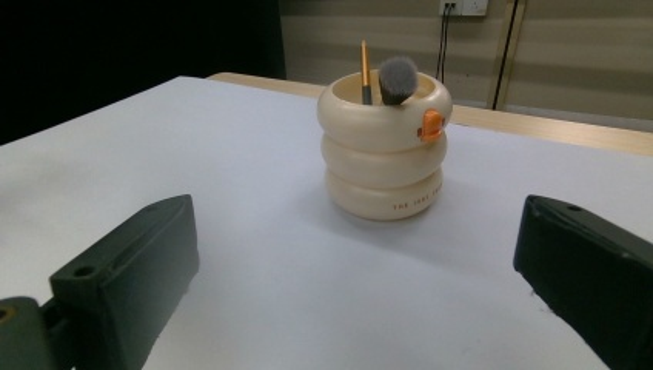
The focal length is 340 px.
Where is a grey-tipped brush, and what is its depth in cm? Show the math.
Location: (398, 79)
Endpoints: (379, 81), (418, 81)
Apparent size = 418 - 379 = 39 px
True size ≈ 2.3 cm
Depth = focal length * true size / apparent size = 340 * 2.3 / 39 = 20.1 cm
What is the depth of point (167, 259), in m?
0.074
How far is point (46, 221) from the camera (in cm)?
31.8
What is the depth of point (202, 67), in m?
1.173
